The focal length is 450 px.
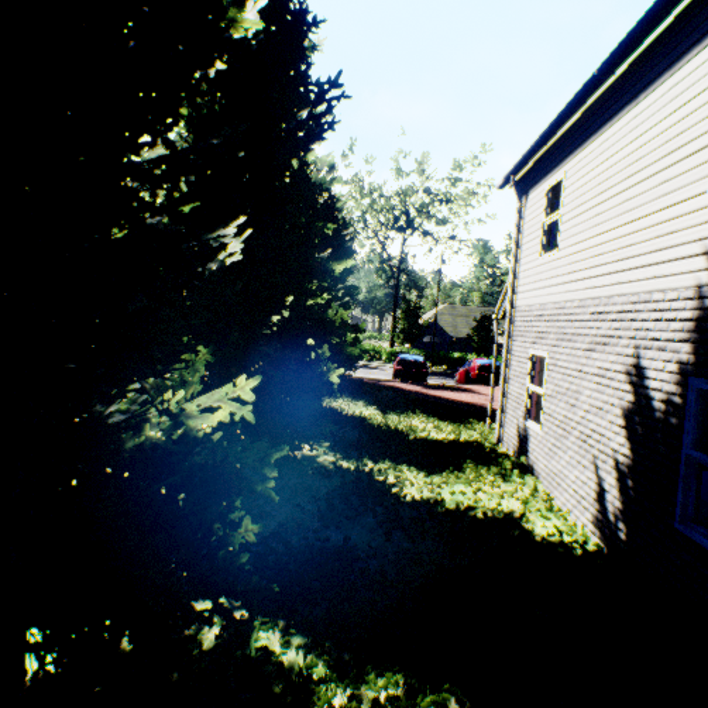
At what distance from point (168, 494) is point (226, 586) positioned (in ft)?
4.32

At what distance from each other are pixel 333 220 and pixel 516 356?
1195cm

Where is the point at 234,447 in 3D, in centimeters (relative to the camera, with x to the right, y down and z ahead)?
(-95, 73, 358)

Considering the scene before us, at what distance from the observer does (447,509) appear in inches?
314

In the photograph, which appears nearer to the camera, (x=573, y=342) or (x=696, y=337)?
(x=696, y=337)

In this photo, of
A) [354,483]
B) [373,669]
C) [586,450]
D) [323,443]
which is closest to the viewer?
[373,669]

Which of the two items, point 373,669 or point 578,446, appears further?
point 578,446

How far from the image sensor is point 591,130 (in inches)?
300

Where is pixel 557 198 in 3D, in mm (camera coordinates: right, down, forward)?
(5145, -3992, 11484)

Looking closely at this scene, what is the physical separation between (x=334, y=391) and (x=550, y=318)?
4.84 m

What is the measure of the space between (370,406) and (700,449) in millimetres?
11567

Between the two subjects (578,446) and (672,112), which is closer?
(672,112)

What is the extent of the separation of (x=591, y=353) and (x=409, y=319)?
37.9 meters

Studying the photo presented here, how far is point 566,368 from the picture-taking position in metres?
8.04

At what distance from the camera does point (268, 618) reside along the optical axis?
5574 mm

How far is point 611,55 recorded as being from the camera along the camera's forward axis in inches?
242

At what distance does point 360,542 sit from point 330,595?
1374 mm

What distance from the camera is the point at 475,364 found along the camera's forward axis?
2442cm

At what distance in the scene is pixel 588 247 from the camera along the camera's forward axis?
7.47 meters

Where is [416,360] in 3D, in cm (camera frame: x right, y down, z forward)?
(338, 28, 2520)

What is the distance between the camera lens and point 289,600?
593 cm

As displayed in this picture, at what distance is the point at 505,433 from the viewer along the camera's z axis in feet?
36.9

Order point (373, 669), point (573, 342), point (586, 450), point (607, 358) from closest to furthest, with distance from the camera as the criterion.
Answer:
point (373, 669), point (607, 358), point (586, 450), point (573, 342)
